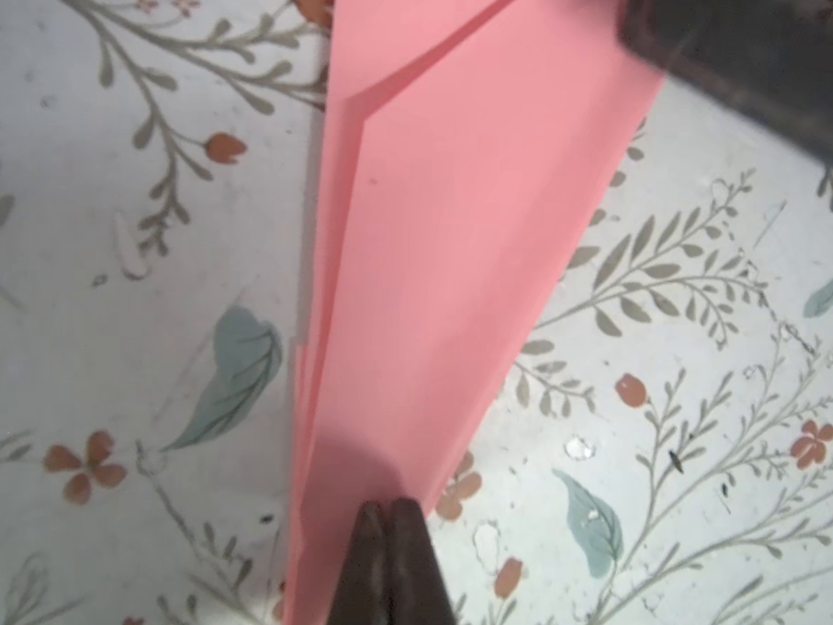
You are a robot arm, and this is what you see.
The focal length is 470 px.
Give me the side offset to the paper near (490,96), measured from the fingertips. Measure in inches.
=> 0.8 in right
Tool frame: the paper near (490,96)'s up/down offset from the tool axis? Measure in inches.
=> 2.9 in up
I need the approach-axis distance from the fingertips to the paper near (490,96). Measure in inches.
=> Around 1.2 in
